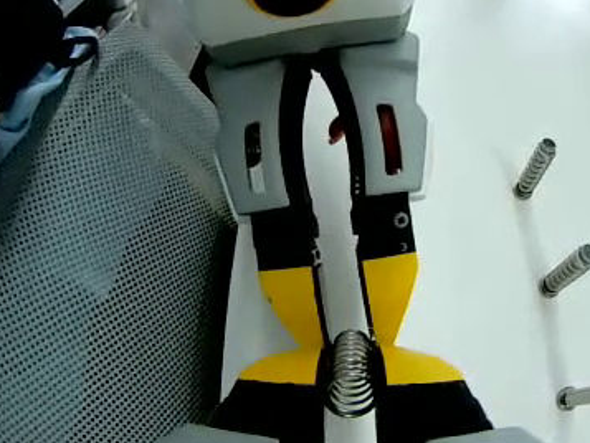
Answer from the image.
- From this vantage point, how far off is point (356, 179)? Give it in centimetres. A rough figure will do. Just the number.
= 13
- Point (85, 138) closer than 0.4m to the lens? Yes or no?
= yes
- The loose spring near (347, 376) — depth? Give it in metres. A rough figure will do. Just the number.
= 0.10
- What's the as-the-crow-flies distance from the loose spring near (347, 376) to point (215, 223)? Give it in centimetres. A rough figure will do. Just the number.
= 20
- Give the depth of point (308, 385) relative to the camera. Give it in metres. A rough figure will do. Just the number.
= 0.08
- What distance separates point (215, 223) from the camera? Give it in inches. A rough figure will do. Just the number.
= 11
